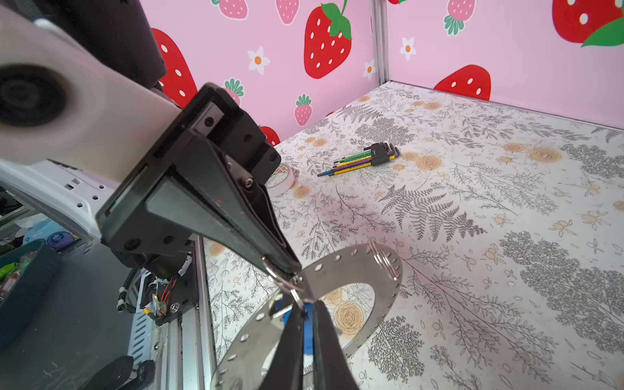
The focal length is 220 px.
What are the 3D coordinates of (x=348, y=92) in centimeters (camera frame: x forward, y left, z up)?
(78.2, -14.4, 32.4)

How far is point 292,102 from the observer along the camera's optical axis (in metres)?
0.711

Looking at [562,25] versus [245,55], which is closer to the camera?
[562,25]

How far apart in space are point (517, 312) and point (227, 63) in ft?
2.349

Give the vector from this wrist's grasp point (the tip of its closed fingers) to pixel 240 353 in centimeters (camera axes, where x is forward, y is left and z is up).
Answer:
(2.0, 3.5, -3.0)

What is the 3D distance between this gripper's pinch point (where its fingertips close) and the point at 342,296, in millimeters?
236

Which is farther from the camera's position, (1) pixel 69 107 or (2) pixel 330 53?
(2) pixel 330 53

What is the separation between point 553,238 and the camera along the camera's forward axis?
0.915 ft

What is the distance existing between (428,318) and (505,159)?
30.6cm

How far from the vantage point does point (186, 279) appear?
15.71 inches

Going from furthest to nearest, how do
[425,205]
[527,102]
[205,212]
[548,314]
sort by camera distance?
[527,102] → [425,205] → [548,314] → [205,212]

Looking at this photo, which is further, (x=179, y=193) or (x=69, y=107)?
(x=179, y=193)

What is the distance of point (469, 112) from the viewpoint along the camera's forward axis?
0.506 meters

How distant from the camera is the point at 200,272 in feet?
1.356

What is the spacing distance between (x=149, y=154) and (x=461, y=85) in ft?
2.359

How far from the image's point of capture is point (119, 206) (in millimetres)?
117

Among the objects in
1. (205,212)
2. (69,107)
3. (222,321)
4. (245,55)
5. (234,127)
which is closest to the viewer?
(69,107)

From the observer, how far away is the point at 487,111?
48.9 cm

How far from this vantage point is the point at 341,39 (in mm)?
685

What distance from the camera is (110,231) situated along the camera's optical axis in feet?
0.372

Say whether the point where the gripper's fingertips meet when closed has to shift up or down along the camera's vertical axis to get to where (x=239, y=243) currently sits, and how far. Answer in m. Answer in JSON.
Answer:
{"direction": "up", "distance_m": 0.026}

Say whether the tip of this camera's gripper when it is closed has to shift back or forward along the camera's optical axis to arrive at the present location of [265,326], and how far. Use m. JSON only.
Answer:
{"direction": "forward", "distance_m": 0.018}

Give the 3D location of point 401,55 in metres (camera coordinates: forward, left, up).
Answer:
(0.703, -0.297, 0.402)

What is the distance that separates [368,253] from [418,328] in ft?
0.639

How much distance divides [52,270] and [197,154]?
72.2 cm

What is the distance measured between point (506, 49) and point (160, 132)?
2.169 ft

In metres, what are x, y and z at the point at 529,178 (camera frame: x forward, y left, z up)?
(0.347, -0.350, 0.016)
